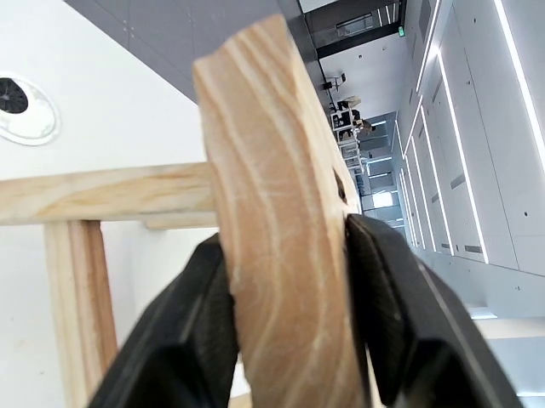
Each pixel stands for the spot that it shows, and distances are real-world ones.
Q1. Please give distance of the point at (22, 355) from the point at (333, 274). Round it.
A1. About 11 in.

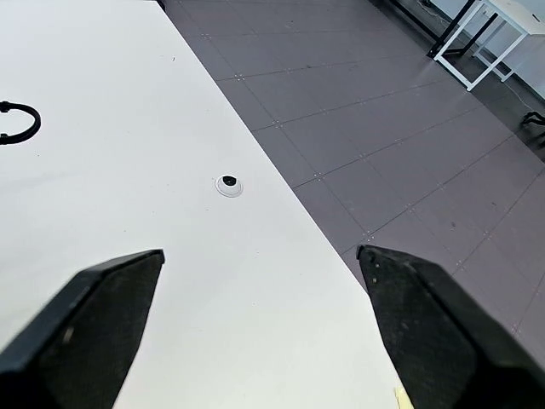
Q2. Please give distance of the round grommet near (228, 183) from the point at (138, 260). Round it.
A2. About 18 in.

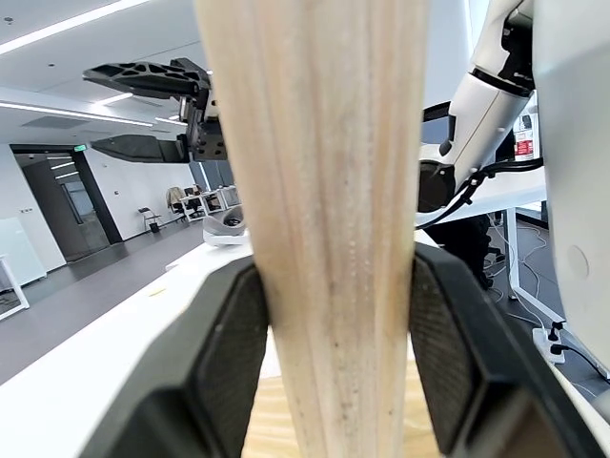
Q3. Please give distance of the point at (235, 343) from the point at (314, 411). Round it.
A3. About 2 in.

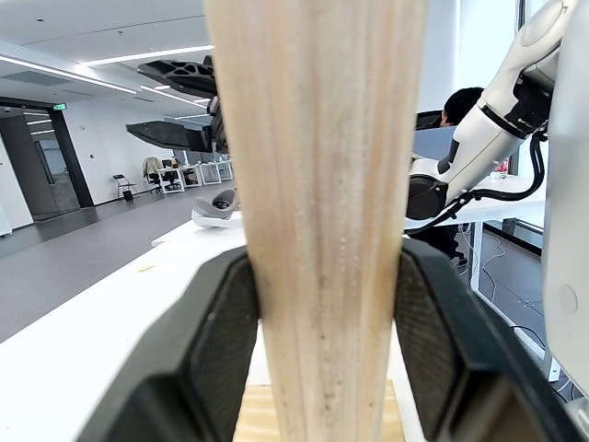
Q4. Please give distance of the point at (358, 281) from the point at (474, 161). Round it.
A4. About 14 in.

